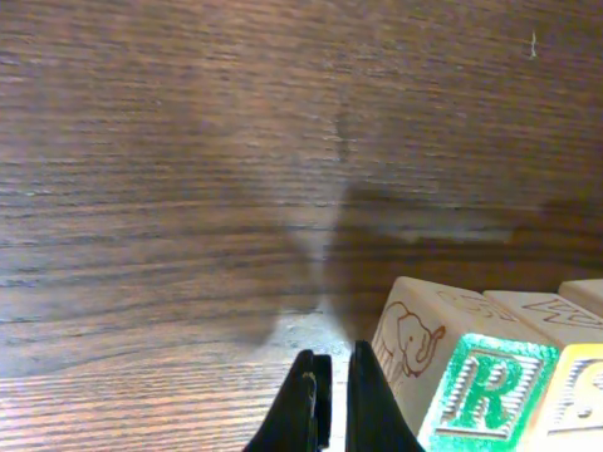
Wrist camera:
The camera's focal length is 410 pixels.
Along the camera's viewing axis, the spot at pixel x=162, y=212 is 0.093 m out.
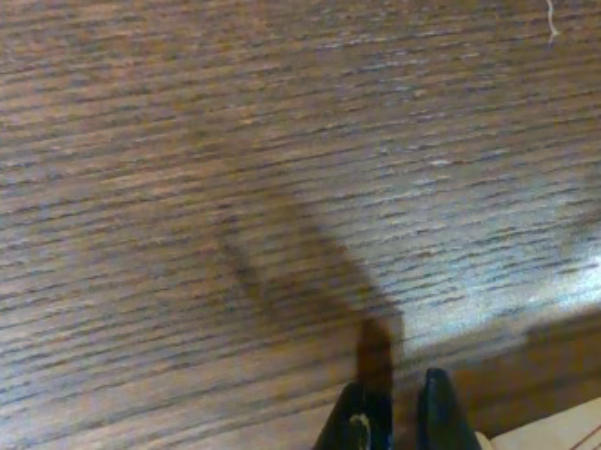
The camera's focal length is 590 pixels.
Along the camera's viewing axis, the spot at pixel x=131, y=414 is 0.095 m out.
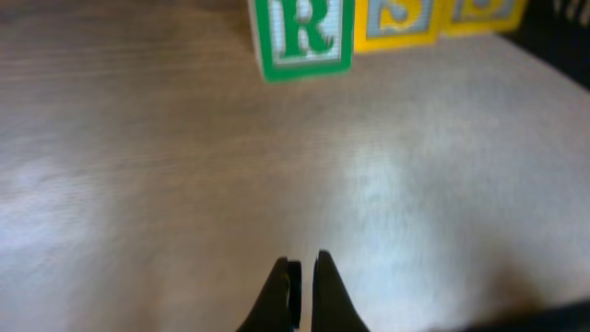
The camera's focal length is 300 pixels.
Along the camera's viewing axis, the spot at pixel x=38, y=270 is 0.163 m out.
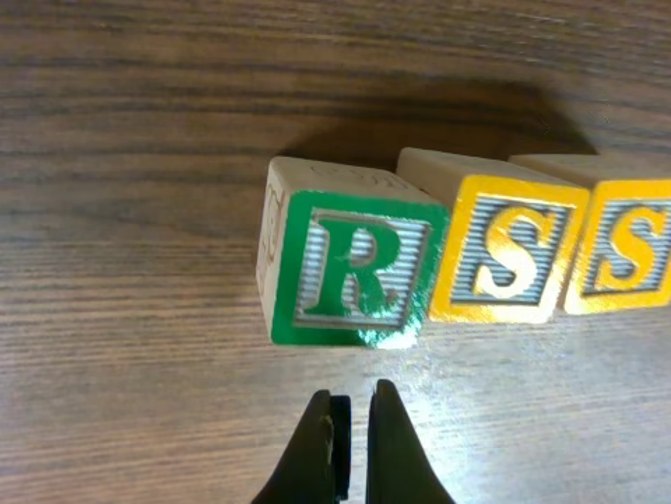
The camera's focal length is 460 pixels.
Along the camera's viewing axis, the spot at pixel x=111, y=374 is 0.111 m out.
